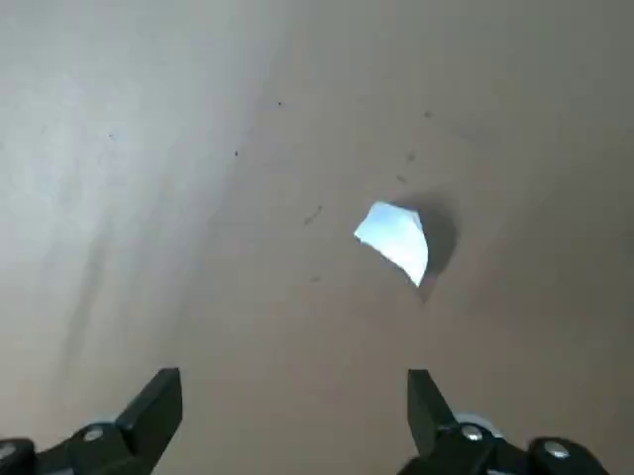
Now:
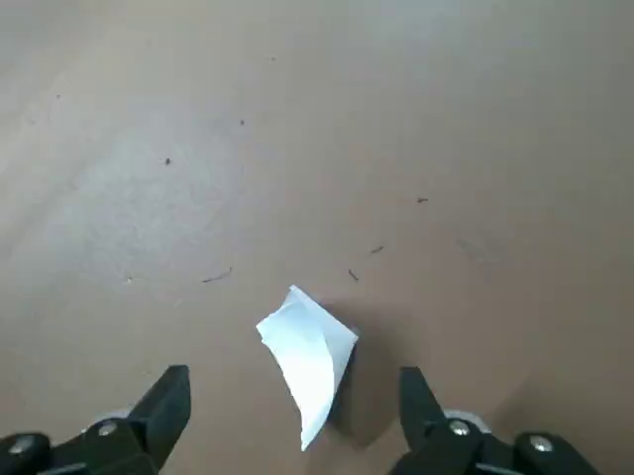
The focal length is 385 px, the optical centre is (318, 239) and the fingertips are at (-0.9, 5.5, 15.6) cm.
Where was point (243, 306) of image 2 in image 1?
[339, 226]
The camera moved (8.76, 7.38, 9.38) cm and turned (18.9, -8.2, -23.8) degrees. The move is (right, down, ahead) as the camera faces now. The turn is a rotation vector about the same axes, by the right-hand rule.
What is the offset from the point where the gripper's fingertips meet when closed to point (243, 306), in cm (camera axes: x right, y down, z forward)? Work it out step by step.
Same point in image 1: (339, 226)
Lens distortion: small
Corrected for the turn = (339, 226) rotated by (-18.9, 8.2, 23.8) degrees = (373, 376)
Shift in x = 373 - 243 = 130 px
Pixels from centre = 373 - 318 = 55 px
Depth = (focal length × move right - pixels from centre × move ahead) / shift = (385 × 8.76 - 55 × 9.38) / 130 = (3372.6 - 515.9) / 130 = 2856.7 / 130 = 22.0 cm
Right of the camera = (x - centre x) × depth / focal length = (243 - 318) × 22.0 / 385 = -4.3 cm
Down from the camera = (y - centre y) × depth / focal length = (306 - 239) × 22.0 / 385 = 3.8 cm
From the fingertips = (right, down, depth) - fingertips = (-4.3, 3.8, 22.0) - (-0.9, 5.5, 15.6) = (-3.4, -1.7, 6.4) cm
If I closed now, would that point be between the fingertips? no
